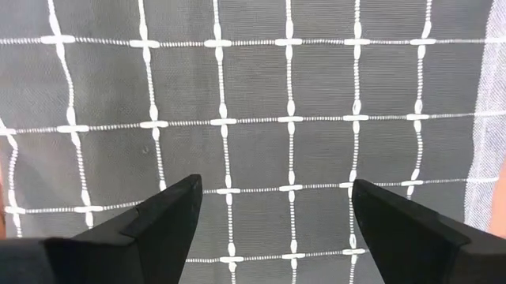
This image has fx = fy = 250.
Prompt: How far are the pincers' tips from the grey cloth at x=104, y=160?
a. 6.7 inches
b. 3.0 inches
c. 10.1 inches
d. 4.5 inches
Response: b. 3.0 inches

